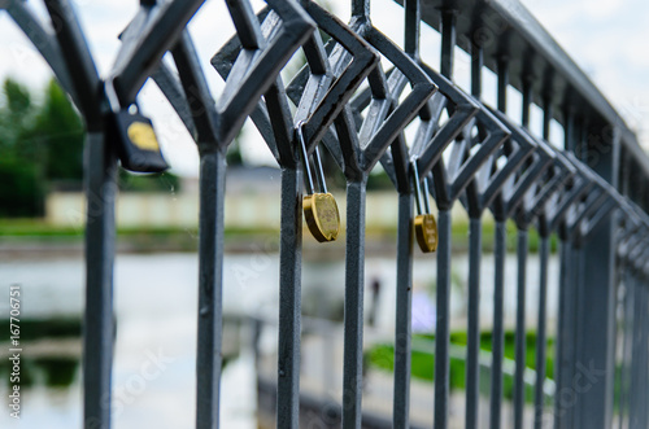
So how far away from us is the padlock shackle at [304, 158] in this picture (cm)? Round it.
about 74cm
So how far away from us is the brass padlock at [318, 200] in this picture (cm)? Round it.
about 74cm
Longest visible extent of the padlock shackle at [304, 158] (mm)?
about 54mm
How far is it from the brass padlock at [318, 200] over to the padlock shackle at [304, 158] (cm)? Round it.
about 3cm
